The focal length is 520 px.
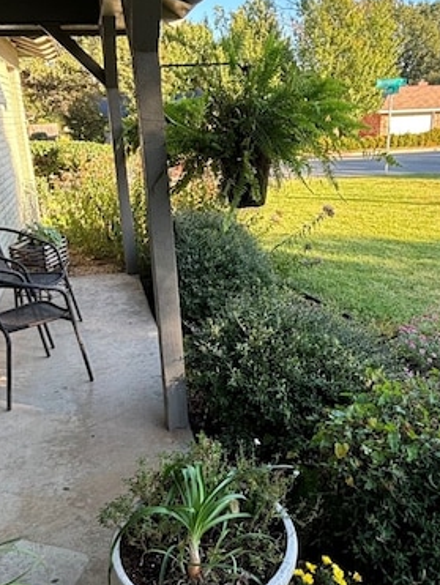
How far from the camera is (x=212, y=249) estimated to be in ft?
13.8

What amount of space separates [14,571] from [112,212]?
5.14 metres

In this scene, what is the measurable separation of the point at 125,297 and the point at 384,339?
2460 millimetres

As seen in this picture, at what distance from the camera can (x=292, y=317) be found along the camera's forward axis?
9.55ft

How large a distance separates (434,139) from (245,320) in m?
28.5

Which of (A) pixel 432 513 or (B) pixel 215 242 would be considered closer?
(A) pixel 432 513

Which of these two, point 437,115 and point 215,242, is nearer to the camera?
point 215,242

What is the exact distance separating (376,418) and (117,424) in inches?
59.7

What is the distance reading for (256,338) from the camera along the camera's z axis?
266 cm

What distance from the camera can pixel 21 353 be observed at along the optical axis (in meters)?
3.89

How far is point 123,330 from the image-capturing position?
4.22m

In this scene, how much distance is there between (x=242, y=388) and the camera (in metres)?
2.55

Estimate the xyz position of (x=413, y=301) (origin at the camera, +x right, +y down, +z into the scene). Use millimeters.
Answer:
(1898, 109, 5048)

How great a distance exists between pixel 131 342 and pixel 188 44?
2.10 metres

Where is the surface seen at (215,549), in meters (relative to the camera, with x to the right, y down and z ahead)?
(-0.01, 0.73, 1.45)

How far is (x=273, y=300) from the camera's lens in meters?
3.26

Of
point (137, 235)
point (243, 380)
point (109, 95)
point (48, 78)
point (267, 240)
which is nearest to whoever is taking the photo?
point (243, 380)

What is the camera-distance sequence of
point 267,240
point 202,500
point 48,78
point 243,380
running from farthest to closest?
point 48,78
point 267,240
point 243,380
point 202,500

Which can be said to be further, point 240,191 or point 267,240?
point 267,240

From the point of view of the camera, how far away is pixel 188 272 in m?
4.09

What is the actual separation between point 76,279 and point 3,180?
4.58 ft

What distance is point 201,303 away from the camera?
12.4 ft

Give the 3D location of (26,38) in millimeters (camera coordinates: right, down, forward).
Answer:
(-2283, -2977, 6357)
